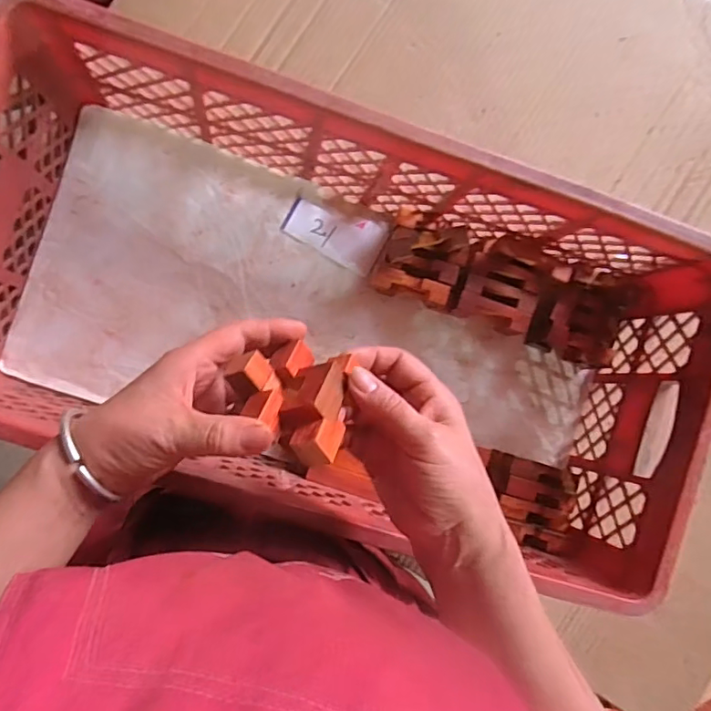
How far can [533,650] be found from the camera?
32.7cm

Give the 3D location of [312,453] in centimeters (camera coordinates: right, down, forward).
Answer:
(-2.7, 5.9, 31.8)

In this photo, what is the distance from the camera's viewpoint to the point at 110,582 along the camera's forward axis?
0.759ft

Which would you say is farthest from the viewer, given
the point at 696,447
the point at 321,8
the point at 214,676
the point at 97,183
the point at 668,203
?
the point at 668,203

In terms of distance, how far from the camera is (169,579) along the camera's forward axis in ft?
0.794

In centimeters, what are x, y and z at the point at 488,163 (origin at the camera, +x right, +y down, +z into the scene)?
(10.3, -15.2, 44.7)

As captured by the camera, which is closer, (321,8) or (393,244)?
(393,244)

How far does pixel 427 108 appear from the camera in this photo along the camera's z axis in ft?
2.063

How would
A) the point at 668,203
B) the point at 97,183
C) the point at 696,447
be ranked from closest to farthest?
the point at 696,447 < the point at 97,183 < the point at 668,203

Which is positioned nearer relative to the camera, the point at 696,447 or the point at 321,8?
the point at 696,447

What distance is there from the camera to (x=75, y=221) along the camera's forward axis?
54.5 cm

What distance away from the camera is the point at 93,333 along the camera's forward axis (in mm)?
544

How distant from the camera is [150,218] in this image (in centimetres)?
55.6

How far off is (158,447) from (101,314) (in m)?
0.298

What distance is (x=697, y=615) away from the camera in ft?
2.164

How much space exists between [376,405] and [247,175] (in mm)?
345

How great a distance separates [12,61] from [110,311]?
0.231m

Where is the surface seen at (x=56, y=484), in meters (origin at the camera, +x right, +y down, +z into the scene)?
(-0.181, 0.078, 0.308)

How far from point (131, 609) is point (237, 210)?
44.0cm

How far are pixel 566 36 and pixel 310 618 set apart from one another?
677 millimetres

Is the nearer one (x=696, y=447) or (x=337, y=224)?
(x=696, y=447)

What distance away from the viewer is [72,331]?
0.540 meters

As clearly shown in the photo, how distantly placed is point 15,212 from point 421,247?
1.271 feet
